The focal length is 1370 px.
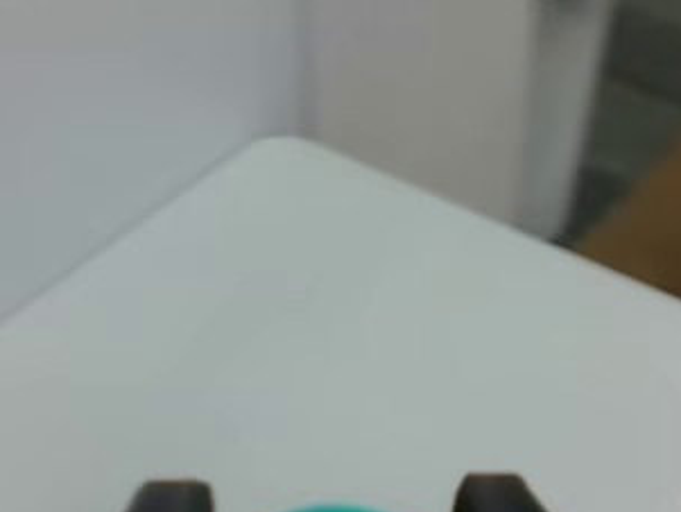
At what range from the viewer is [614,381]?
0.609 meters

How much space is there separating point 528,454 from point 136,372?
17.1 centimetres

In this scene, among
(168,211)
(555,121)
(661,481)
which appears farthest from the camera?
(555,121)

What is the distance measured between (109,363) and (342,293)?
0.381 ft

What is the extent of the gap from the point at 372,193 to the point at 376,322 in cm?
10.1

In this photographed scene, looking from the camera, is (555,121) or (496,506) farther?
(555,121)

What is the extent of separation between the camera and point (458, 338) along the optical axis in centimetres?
62.5

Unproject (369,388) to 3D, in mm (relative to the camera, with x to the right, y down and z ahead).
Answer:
(13, 58, 597)

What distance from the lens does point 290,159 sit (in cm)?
72.9

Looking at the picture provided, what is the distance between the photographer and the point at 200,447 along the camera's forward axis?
565mm

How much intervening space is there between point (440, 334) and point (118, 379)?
14.7 cm

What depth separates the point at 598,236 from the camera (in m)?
1.710

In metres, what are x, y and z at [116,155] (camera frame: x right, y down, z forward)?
(-0.104, -0.047, 0.635)

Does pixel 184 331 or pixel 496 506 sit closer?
pixel 496 506

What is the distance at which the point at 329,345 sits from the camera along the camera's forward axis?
61.7cm

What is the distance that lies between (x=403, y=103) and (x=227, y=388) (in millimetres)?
343

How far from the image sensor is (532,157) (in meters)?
1.582

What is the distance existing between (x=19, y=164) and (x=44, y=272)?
0.219ft

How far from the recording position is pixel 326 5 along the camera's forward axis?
29.61 inches

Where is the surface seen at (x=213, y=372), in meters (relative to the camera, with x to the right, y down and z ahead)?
(-0.055, 0.051, 0.599)

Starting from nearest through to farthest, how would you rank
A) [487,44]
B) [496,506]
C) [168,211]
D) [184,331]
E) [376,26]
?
[496,506] → [184,331] → [168,211] → [376,26] → [487,44]

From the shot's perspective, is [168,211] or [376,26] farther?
[376,26]

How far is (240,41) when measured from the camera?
688mm
